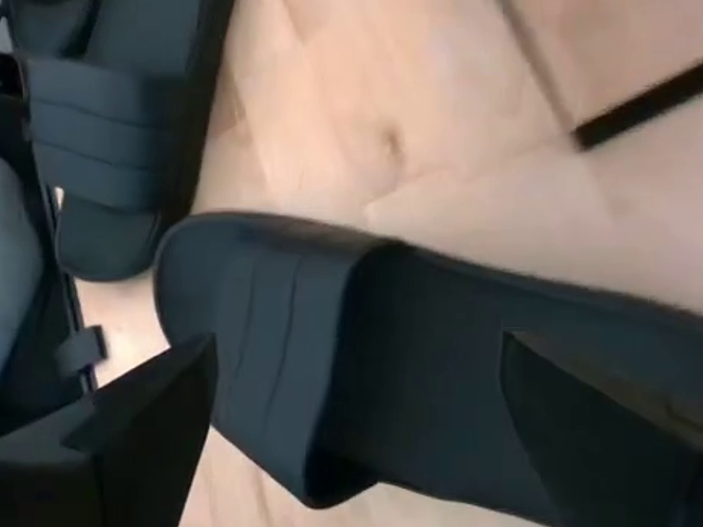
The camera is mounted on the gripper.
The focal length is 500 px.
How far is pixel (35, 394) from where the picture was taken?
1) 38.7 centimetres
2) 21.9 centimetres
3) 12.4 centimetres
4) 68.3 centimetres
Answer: 4
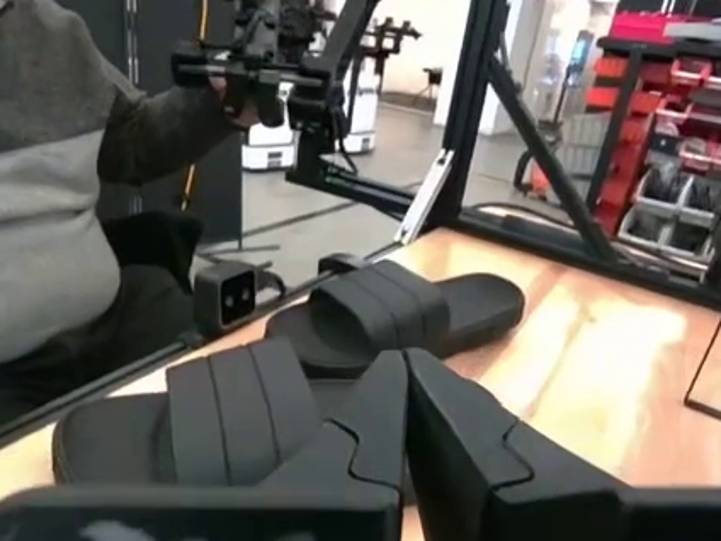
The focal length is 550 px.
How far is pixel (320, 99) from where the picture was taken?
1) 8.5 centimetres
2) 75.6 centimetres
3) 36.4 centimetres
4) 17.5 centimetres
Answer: 2
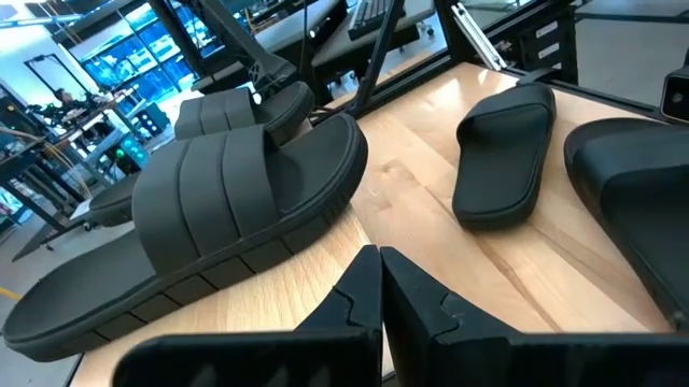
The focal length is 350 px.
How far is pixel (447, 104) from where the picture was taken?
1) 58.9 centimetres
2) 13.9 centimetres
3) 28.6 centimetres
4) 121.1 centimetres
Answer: 1
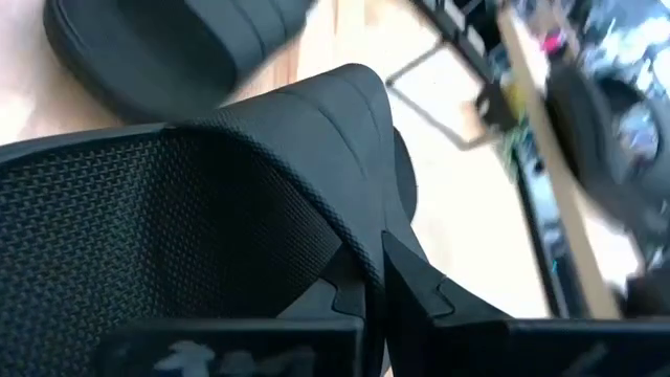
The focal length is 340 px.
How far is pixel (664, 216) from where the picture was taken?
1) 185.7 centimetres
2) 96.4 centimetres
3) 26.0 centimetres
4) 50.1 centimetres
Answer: 3
